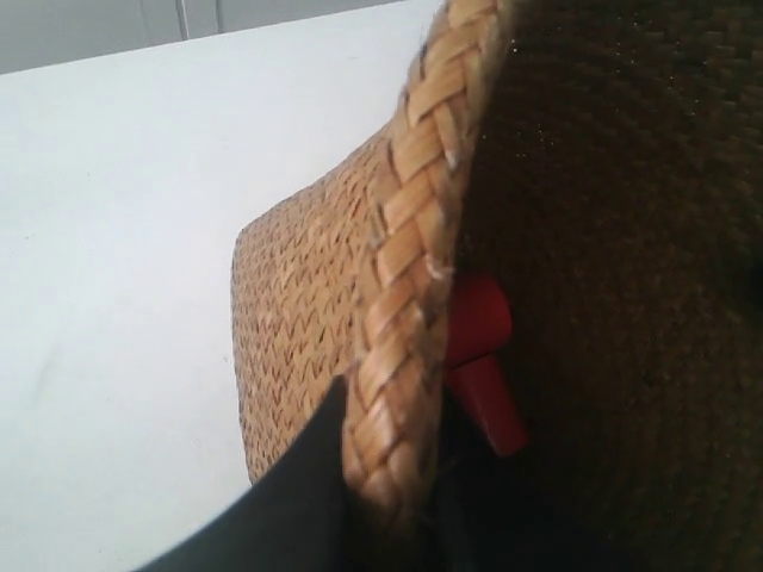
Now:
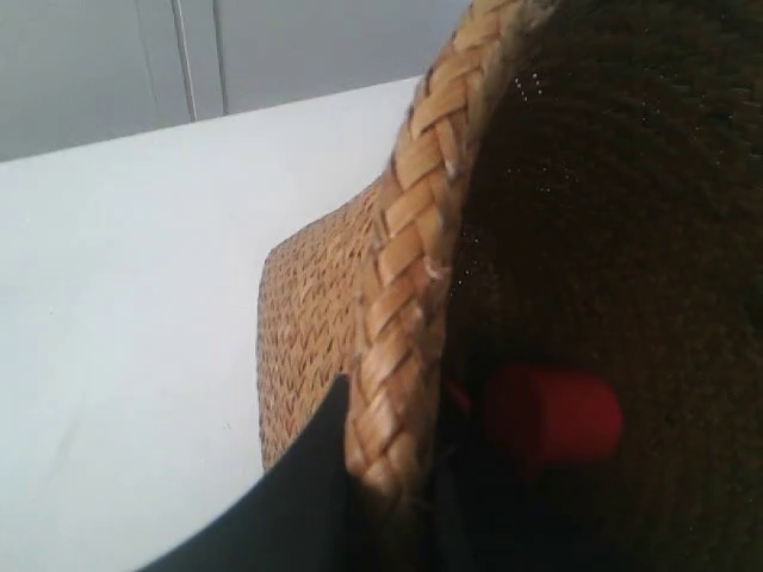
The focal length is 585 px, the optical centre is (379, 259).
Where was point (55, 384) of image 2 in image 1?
[35, 312]
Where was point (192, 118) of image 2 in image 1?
[183, 35]
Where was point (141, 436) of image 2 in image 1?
[129, 368]
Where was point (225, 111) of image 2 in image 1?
[220, 28]
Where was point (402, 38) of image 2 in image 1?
out of view
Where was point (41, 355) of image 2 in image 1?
[19, 282]
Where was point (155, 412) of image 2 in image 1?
[145, 344]
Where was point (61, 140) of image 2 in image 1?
[41, 57]
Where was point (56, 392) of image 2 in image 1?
[36, 321]
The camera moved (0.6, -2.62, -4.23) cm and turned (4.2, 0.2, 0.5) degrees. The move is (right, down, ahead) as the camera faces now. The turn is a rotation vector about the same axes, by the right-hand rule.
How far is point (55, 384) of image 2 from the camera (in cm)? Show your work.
In image 1: (35, 312)
Lens distortion: small
Corrected for the turn = (35, 312) rotated by (-4.2, -0.2, -0.5) degrees = (30, 359)
Parallax in x = 30 - 55 = -25 px
Pixels from centre = 30 - 379 = -349 px
Depth = (focal length × move right - pixels from centre × move ahead) / parallax = (585 × 0.6 - (-349) × (-4.23)) / (-25) = (351 - 1476.27) / (-25) = -1125.27 / (-25) = 45.0 cm
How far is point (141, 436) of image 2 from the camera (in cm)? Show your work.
In image 1: (129, 368)
Lens distortion: small
Corrected for the turn = (129, 368) rotated by (-4.2, -0.2, -0.5) degrees = (124, 416)
Parallax in y = 416 - 436 = -20 px
Pixels from centre = 416 - 259 = 157 px
Depth = (focal length × move down - pixels from centre × move ahead) / parallax = (585 × (-2.62) - 157 × (-4.23)) / (-20) = (-1532.7 - (-664.11)) / (-20) = -868.59 / (-20) = 43.4 cm
